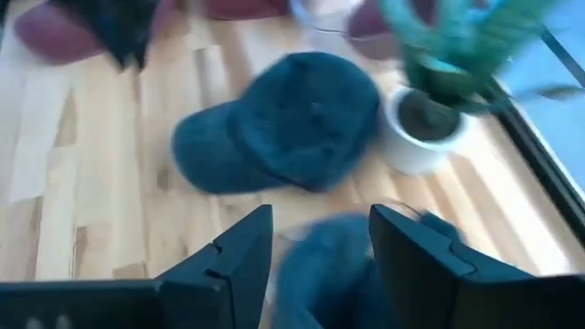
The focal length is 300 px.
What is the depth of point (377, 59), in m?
0.467
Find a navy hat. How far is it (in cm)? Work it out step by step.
Position in the image: (283, 137)
Opposite edges: (200, 188), (372, 81)
Span in the image = sqrt((372 - 200)^2 + (188 - 81)^2) = 203 px
Actual span ≈ 24.9 cm
Depth = focal length * actual span / span in the image = 300 * 24.9 / 203 = 36.8 cm
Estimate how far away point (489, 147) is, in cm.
40.2
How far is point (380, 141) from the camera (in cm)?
38.8
